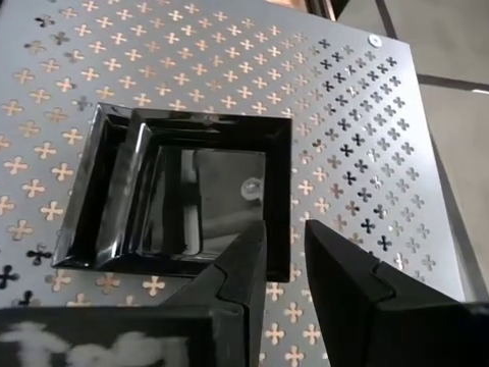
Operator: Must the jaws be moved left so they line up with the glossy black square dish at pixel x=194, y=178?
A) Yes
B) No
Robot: A
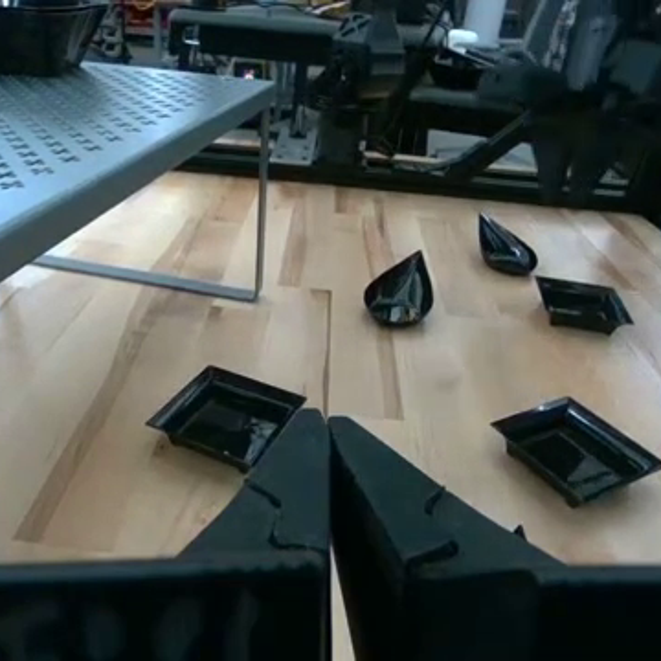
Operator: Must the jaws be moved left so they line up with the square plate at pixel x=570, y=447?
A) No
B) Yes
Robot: A
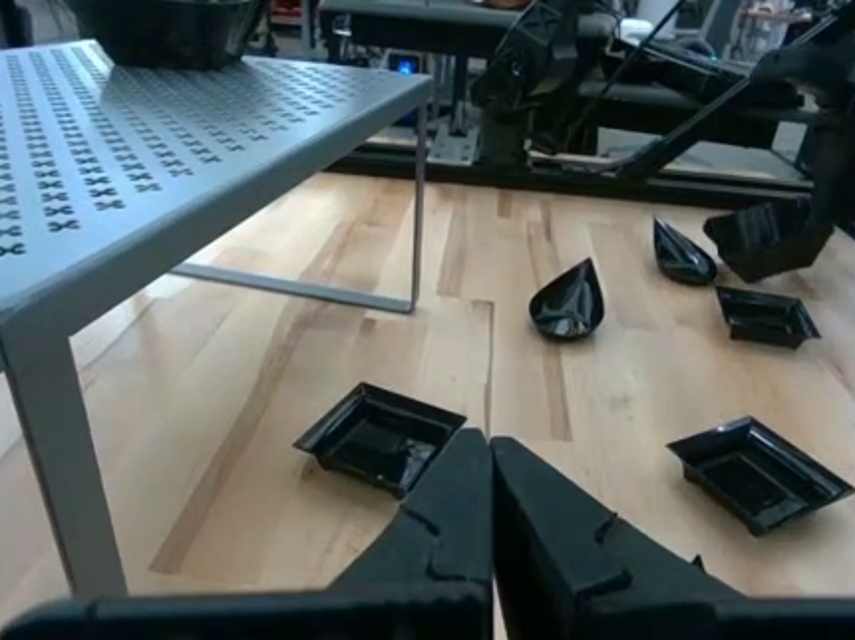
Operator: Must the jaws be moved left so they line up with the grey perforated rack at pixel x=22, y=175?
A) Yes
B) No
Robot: A
